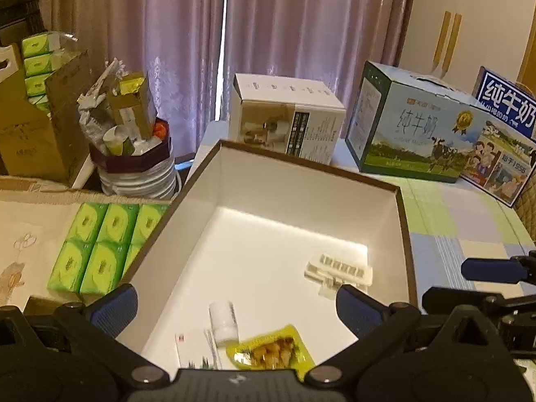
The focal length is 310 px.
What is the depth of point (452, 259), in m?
0.42
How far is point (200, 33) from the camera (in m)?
1.23
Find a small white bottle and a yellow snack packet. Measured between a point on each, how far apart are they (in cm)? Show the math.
Small white bottle: pixel (221, 312), depth ≈ 30.8 cm
Yellow snack packet: pixel (280, 349), depth ≈ 29.4 cm
Offset in the image plane ≈ 7.3 cm
Depth offset = 30.8 - 29.4 = 1.4 cm
Total distance = √(offset in the image plane² + depth offset²) = √(7.3² + 1.4²) = 7.4 cm
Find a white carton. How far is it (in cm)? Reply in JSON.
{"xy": [294, 116], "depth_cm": 47.4}
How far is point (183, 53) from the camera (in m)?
1.32
